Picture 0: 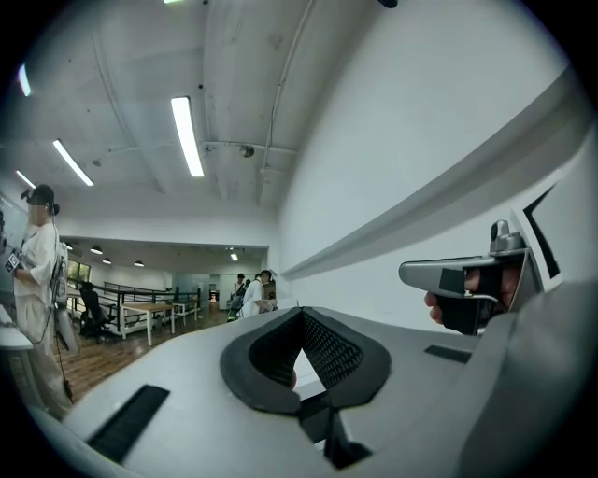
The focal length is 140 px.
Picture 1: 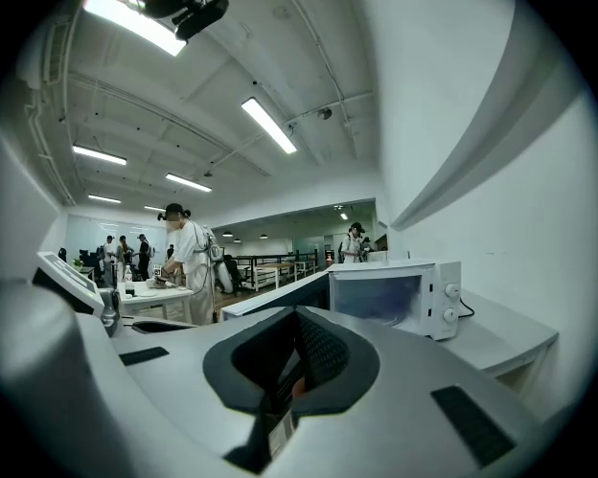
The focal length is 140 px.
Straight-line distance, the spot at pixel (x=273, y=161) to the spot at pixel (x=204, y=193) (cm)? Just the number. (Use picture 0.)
188

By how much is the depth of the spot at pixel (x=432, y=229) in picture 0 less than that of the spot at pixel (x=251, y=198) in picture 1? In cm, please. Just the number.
360

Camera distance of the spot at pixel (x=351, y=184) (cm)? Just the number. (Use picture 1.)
290

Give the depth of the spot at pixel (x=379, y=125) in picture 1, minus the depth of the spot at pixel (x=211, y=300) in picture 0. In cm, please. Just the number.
-249

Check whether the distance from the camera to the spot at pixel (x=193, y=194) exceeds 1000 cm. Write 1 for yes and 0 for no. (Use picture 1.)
0

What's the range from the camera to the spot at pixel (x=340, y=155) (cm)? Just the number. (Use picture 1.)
292

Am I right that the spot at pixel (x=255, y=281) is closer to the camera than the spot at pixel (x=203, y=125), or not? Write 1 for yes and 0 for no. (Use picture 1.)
0

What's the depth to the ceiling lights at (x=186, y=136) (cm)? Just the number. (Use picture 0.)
114

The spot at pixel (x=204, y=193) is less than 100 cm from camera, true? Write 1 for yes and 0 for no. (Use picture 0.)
0

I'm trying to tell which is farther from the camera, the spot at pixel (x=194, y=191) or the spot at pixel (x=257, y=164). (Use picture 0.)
spot at pixel (x=194, y=191)

